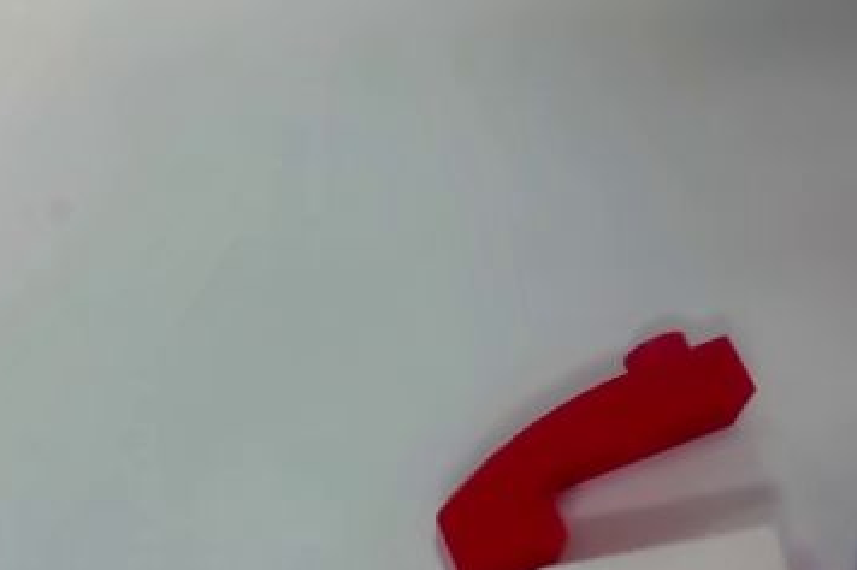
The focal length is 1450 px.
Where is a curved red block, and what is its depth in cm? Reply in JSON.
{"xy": [588, 465], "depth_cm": 20.0}
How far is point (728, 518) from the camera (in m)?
0.21
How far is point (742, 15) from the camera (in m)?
0.23
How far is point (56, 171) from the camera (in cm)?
23.5
